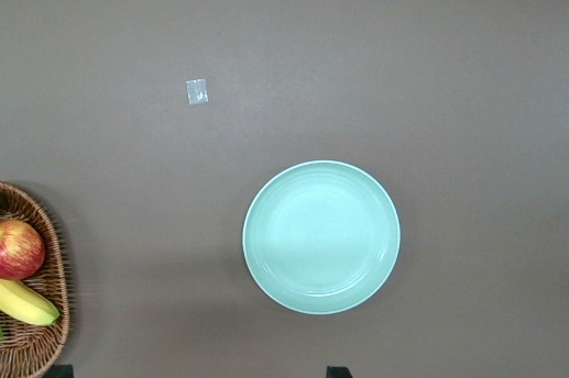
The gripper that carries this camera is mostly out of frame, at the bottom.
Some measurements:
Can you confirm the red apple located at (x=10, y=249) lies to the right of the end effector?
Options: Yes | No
No
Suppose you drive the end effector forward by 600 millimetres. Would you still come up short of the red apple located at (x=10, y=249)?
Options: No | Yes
No
